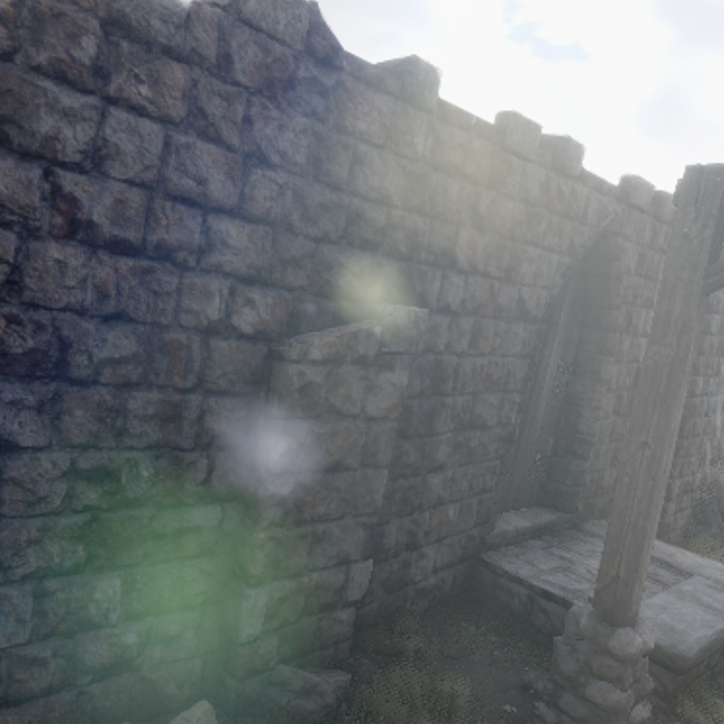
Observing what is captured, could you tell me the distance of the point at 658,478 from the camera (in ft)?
16.0

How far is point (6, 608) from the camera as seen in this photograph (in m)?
3.64

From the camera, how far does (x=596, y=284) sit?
8623 mm

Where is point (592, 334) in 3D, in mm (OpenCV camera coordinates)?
(3218, -391, 8886)

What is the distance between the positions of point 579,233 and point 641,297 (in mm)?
2354

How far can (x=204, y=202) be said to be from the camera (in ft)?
13.3

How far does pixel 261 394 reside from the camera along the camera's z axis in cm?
469

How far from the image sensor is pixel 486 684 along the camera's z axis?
602 centimetres

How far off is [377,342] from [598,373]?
499cm

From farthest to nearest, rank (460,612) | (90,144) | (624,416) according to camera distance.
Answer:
1. (624,416)
2. (460,612)
3. (90,144)

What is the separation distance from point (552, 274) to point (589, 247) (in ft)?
2.82

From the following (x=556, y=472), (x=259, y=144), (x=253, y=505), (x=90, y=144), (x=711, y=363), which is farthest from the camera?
(x=711, y=363)

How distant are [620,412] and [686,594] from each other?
9.60 feet

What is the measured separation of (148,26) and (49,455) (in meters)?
2.61

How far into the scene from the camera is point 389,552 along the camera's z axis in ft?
20.3

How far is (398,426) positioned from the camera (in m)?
5.88

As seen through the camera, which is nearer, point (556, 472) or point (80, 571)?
point (80, 571)

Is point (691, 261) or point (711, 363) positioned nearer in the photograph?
point (691, 261)

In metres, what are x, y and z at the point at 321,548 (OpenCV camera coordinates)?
(-0.35, 1.54, 5.16)

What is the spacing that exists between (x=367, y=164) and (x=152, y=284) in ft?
6.72

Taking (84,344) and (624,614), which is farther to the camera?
(624,614)

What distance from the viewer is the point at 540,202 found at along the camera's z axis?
6.80 meters

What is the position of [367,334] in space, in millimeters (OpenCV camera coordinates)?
(38, -223, 4969)
